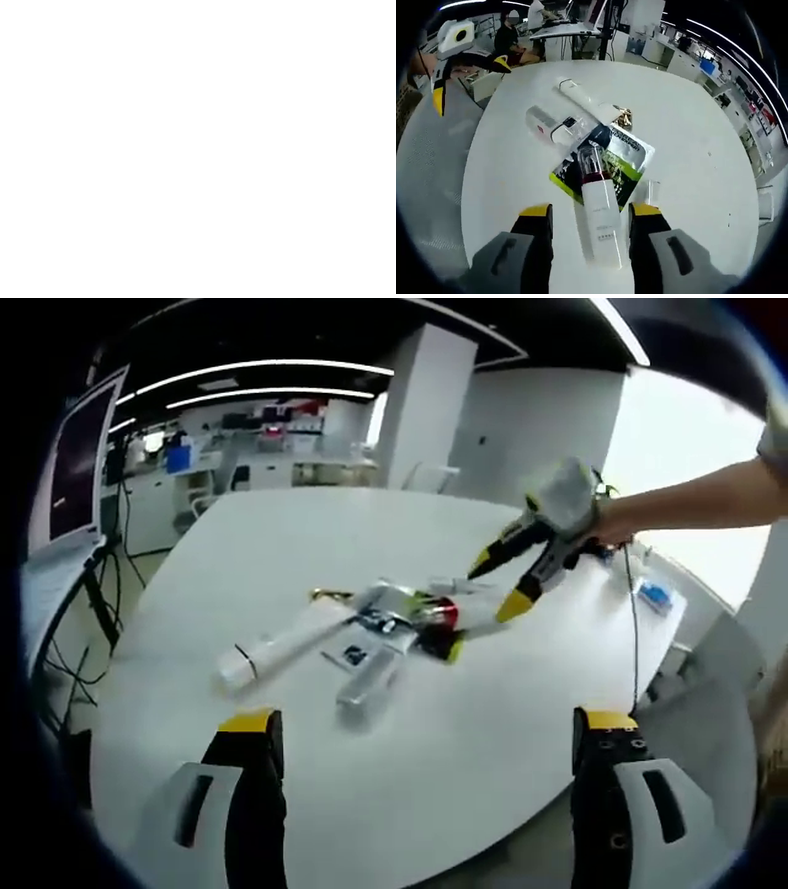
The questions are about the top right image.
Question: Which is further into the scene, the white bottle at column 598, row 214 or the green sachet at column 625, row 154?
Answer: The green sachet.

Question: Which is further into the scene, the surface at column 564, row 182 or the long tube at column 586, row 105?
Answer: The long tube at column 586, row 105.

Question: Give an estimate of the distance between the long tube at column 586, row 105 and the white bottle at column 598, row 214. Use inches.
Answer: Roughly 8.4 in.

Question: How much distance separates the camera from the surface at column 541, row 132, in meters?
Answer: Roughly 0.230 m.

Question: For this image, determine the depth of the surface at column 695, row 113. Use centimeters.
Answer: Roughly 34.7 cm.

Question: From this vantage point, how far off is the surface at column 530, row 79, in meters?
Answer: Roughly 0.334 m.

